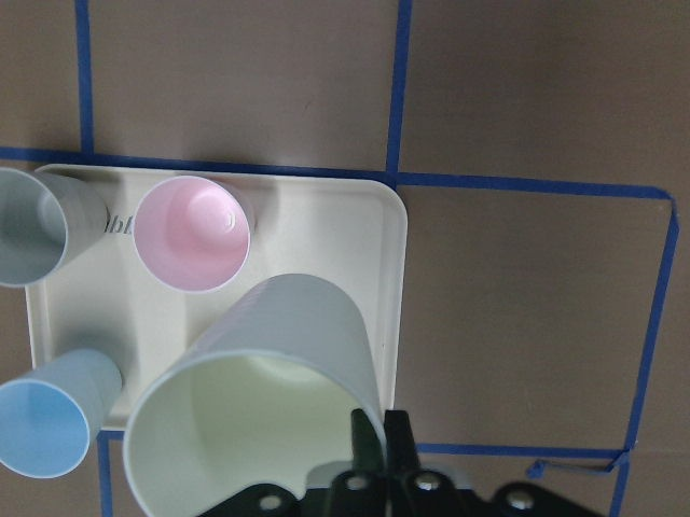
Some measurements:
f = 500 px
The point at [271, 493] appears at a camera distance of eleven centimetres.
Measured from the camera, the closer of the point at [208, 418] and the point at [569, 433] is the point at [208, 418].
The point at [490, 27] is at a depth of thirty-eight centimetres.
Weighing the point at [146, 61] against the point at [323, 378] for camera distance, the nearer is the point at [323, 378].
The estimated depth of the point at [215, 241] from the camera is forty centimetres.
